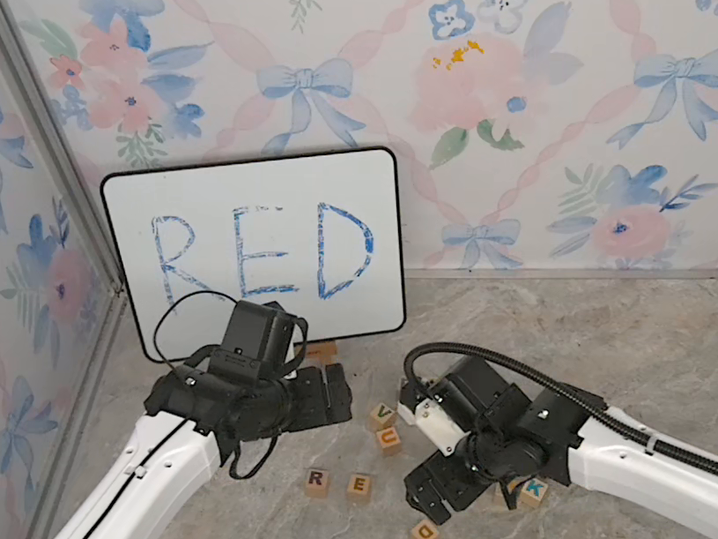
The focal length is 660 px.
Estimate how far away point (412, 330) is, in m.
1.154
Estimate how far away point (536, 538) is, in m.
0.920
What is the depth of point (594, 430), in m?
0.559
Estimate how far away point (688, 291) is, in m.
1.214
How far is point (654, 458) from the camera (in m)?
0.525
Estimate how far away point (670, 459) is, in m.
0.520
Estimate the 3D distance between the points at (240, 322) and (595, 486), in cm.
34.9
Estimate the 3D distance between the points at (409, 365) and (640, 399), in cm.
54.6
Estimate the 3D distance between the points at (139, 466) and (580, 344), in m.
0.831
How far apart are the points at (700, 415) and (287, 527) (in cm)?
66.4
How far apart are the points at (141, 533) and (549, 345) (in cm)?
81.6
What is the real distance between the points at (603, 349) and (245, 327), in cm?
72.6
